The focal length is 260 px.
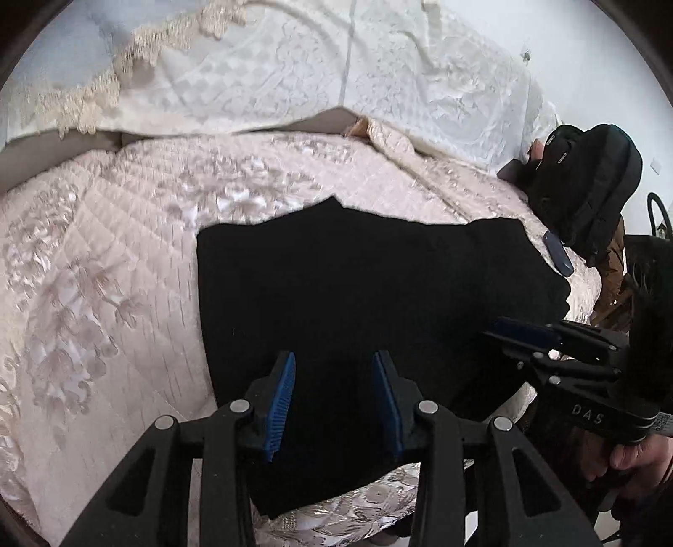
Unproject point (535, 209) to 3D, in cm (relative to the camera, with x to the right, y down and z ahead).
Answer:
(66.3, -26.2, 62.3)

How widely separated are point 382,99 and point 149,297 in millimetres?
594

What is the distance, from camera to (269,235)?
20.5 cm

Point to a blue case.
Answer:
[557, 255]

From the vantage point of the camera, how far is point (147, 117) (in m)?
0.314

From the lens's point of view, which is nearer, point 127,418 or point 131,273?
point 127,418

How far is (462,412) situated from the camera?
0.148 m

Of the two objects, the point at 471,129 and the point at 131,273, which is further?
the point at 471,129

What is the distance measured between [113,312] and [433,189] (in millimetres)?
462

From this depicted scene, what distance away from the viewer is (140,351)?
0.414 ft

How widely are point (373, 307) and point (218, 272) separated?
113 mm

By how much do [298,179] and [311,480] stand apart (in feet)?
1.036

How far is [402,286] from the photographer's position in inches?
7.96

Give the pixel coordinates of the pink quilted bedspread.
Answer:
(105,261)

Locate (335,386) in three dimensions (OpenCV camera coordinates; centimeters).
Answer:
(0.2, 5.5, 14.1)

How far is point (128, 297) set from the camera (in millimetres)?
148

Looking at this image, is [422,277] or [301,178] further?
[301,178]

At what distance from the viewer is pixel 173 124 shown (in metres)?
0.345

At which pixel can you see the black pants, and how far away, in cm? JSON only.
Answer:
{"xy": [358, 303], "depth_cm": 18.2}

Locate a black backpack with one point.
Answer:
(589, 185)

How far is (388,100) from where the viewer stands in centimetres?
47.2
